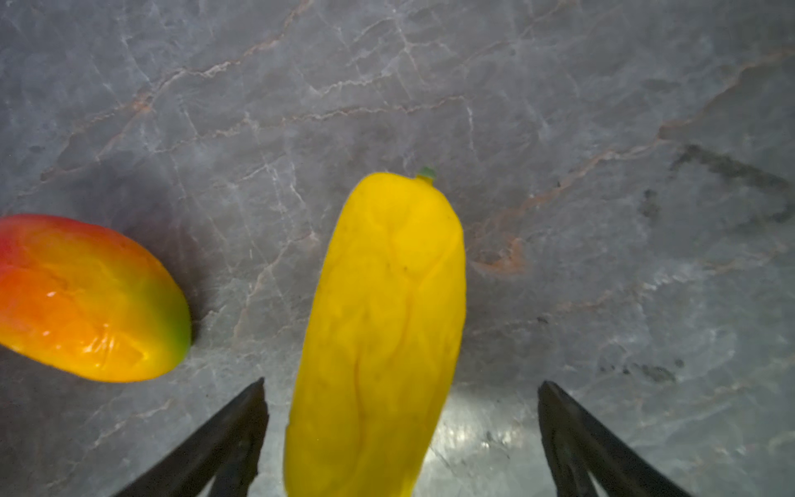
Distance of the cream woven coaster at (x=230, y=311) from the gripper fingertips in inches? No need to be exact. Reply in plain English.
No cream woven coaster in view, so I can't say.
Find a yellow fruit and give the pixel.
(x=387, y=301)
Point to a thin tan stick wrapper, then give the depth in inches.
I don't see the thin tan stick wrapper anywhere in the frame.
